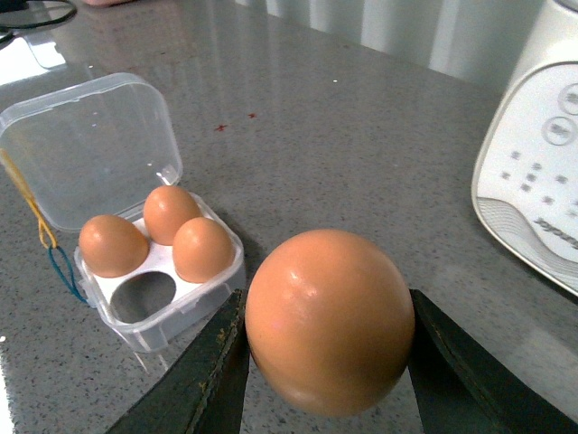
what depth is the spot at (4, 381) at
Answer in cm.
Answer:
Approximately 23.4 cm.
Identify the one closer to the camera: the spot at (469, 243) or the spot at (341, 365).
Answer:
The spot at (341, 365).
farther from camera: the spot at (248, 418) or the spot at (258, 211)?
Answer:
The spot at (258, 211).
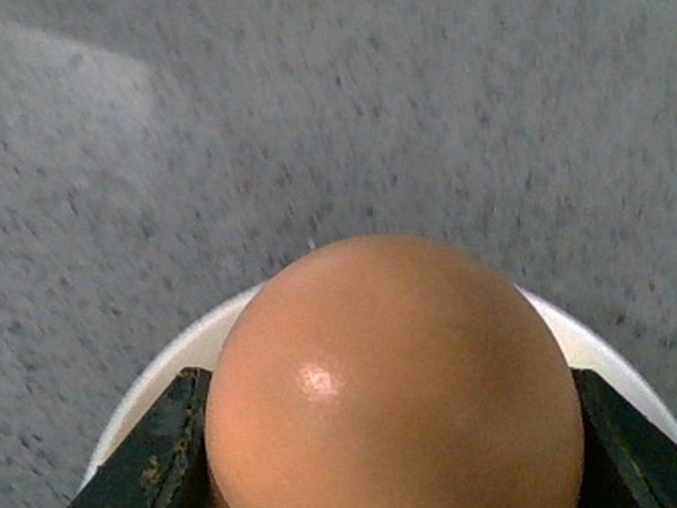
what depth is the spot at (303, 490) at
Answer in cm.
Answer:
Approximately 8.0 cm.
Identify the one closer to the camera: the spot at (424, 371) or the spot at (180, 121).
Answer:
The spot at (424, 371).
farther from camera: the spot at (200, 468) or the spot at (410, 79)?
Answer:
The spot at (410, 79).
